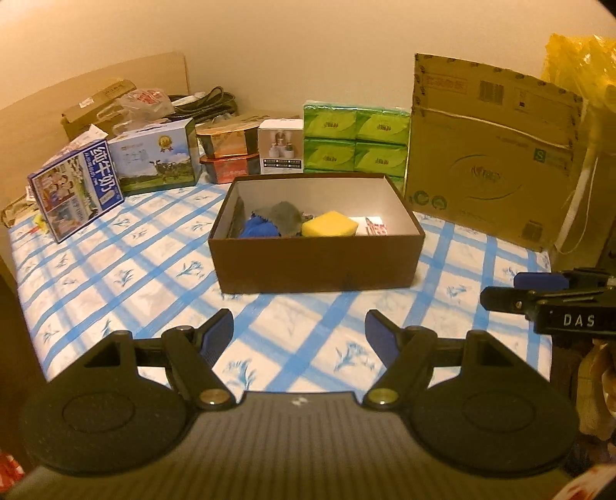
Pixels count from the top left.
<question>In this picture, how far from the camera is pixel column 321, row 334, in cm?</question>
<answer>About 42.2 cm.</answer>
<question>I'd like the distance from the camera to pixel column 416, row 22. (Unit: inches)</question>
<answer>About 31.7 in.</answer>
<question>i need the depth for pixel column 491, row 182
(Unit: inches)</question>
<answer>About 21.1 in.</answer>
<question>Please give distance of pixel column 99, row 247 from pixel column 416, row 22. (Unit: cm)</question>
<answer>About 132.4 cm.</answer>
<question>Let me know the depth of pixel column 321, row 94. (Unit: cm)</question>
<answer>About 122.3 cm.</answer>
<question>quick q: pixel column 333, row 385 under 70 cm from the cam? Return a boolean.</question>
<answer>True</answer>
